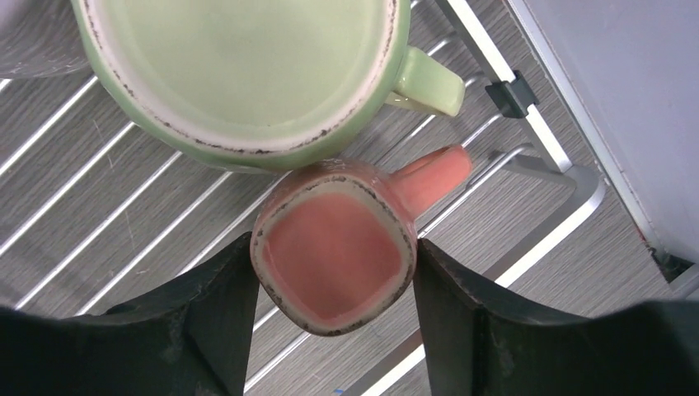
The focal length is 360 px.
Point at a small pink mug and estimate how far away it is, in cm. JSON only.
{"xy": [334, 264], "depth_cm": 11.4}
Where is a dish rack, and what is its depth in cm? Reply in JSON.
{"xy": [120, 211], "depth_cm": 21.4}
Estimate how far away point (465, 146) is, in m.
0.24
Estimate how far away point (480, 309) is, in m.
0.08
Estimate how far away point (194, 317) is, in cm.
7.7
